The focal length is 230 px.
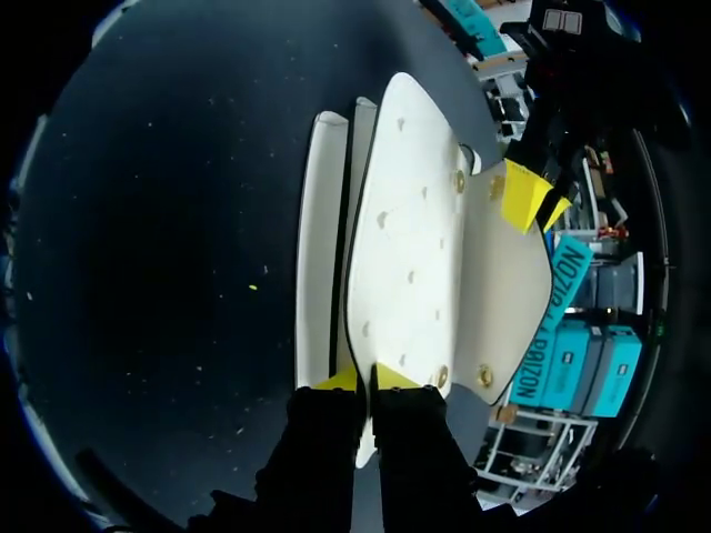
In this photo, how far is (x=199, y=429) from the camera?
2.83 inches

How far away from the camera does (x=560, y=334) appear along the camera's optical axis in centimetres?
66.6

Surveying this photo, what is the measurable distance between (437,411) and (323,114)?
6.33 inches

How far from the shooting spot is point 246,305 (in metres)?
0.10

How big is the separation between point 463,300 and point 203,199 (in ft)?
0.65

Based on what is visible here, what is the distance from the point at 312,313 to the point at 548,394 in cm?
107.5

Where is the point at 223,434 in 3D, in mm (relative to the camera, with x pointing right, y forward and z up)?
(-71, 80, -78)

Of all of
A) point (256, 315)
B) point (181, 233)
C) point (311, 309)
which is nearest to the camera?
point (181, 233)

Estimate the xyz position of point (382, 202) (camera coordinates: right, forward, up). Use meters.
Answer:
(0.007, 0.108, 0.035)

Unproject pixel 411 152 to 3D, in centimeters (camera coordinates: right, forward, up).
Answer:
(2.6, 12.3, 7.2)

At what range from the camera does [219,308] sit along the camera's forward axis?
86mm

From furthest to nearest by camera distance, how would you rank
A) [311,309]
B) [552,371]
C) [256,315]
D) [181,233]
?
1. [552,371]
2. [311,309]
3. [256,315]
4. [181,233]

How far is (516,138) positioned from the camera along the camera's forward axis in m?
2.06

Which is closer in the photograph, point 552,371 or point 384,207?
point 384,207

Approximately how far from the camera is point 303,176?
0.12 metres

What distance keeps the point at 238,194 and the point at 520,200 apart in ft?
0.51

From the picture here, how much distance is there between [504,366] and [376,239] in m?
0.14

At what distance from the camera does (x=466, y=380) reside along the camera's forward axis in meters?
0.18

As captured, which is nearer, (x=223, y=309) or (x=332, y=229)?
(x=223, y=309)

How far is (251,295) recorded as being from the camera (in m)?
0.10

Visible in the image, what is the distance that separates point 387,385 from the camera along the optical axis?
0.09 meters

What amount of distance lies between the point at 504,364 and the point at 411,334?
0.09 metres

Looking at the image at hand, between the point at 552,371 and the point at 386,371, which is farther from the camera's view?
the point at 552,371
